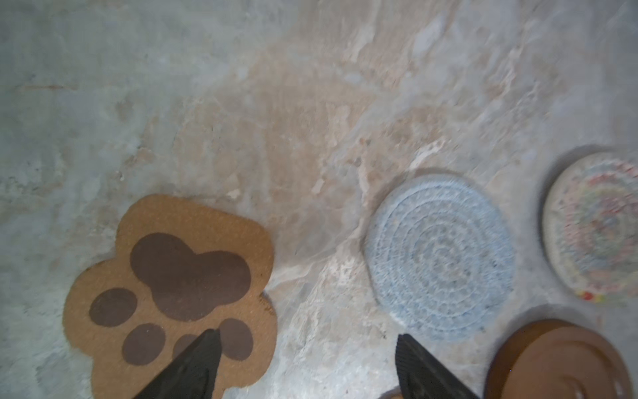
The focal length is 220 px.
| depth to the spot at pixel (334, 246) (inches) | 5.5 |
| the spot at pixel (568, 180) distance to camera (inches) | 6.4 |
| the spot at pixel (464, 290) observed depth (inches) | 5.8 |
| farther target (the spot at pixel (517, 159), the spot at pixel (190, 34)) | spot at pixel (517, 159) |
| the spot at pixel (159, 328) depth (from camera) (inches) | 4.9 |
| camera range to the spot at pixel (324, 166) (inches) | 5.8 |
